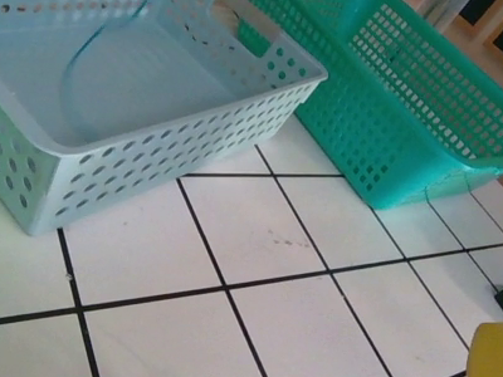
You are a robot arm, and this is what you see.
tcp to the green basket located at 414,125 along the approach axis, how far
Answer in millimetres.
Roughly 301 millimetres.
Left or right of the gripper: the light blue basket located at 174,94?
Left, judging by the image.
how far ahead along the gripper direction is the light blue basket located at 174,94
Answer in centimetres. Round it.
It's 37 centimetres.
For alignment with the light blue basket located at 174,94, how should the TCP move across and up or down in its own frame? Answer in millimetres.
It's 41 millimetres left and 71 millimetres down in the gripper's frame.
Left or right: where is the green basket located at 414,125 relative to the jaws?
It's right for the green basket located at 414,125.
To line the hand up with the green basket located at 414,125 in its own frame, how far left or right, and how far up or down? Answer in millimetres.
The in-plane displacement from the gripper axis to the green basket located at 414,125 amounts to 156 millimetres right and 74 millimetres down.
